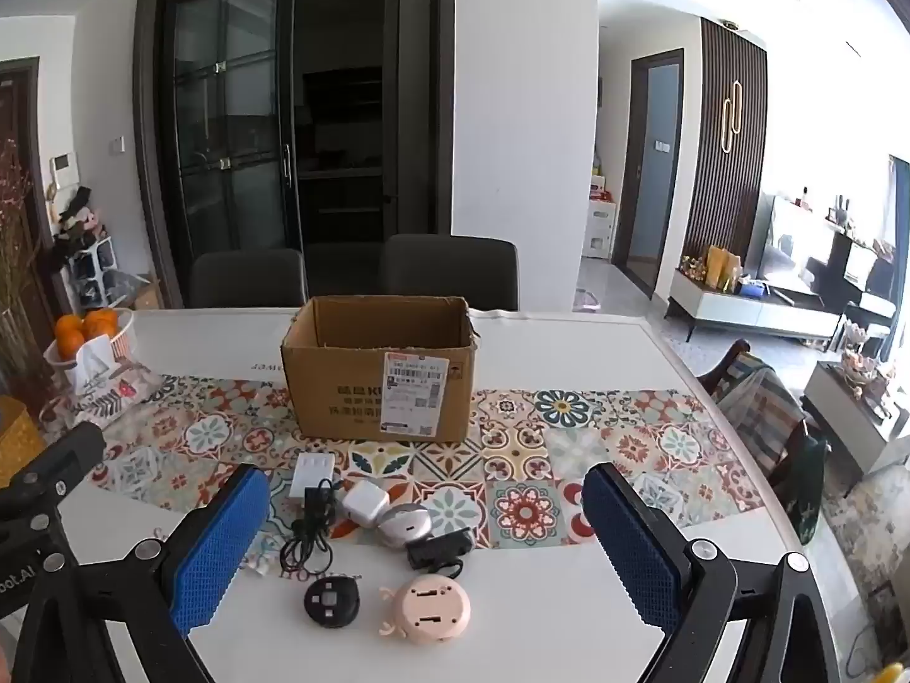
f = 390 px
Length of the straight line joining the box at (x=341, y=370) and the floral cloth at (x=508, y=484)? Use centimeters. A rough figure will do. I get 26 cm.
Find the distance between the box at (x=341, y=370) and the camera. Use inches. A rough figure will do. 19 in or so.
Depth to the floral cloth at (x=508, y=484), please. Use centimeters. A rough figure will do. The depth is 47 cm.
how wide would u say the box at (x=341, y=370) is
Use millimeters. I'd say 237 mm.
